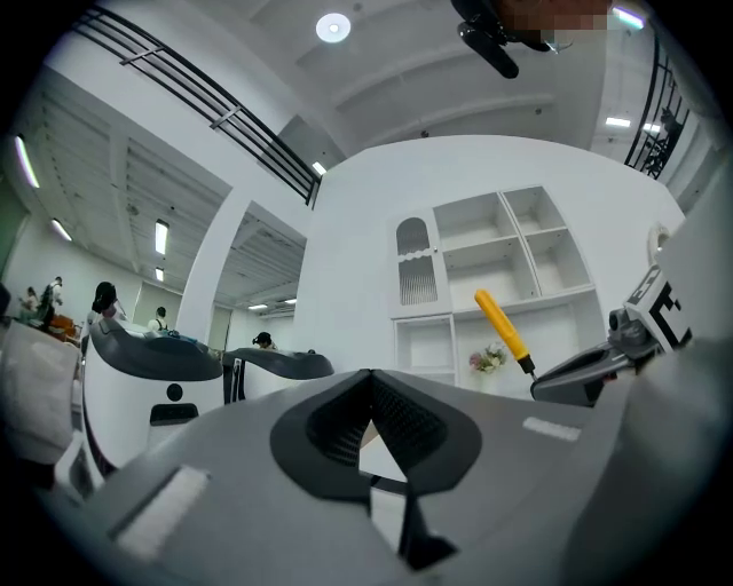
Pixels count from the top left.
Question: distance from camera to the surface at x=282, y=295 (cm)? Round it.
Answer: 397 cm

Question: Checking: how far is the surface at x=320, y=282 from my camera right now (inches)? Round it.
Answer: 61 in

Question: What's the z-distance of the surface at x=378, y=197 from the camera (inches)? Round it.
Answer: 59 in

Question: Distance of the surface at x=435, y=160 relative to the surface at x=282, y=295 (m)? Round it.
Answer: 4.04 m

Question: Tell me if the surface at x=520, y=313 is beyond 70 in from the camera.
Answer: no

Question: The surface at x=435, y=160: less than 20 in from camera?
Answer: no

